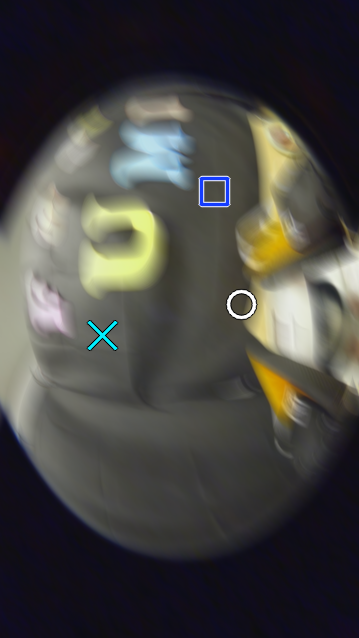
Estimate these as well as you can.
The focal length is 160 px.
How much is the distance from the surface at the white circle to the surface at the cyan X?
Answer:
Estimated: 70.8 centimeters.
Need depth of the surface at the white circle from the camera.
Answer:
It's about 68.1 centimeters away.
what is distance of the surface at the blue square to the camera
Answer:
Somewhere near 48.4 centimeters.
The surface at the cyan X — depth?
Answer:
Roughly 59.5 centimeters from the viewpoint.
